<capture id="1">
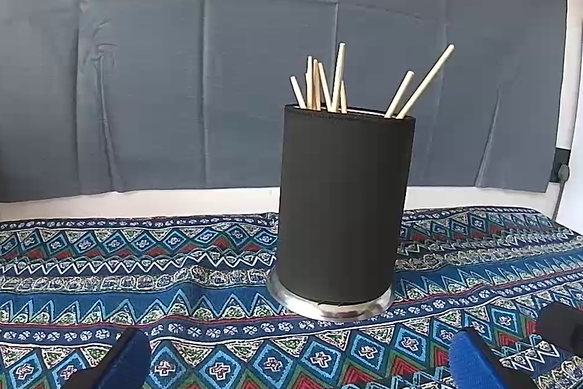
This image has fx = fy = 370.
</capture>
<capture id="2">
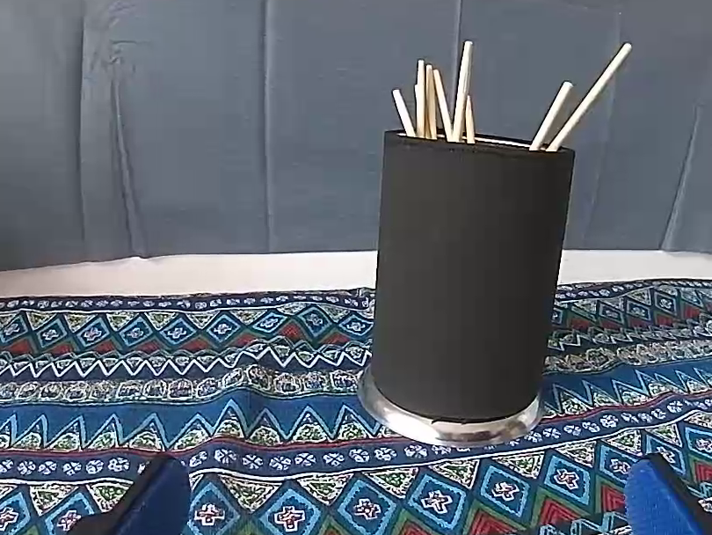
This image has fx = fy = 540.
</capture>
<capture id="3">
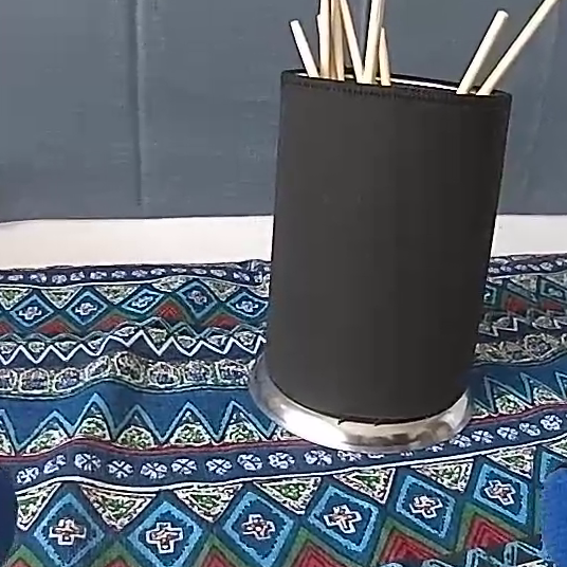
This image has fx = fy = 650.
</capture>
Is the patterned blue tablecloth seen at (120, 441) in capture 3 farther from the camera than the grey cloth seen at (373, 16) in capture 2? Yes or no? No
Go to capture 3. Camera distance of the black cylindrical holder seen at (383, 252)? 26.9 cm
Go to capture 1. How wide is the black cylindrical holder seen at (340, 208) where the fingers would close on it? 9.9 cm
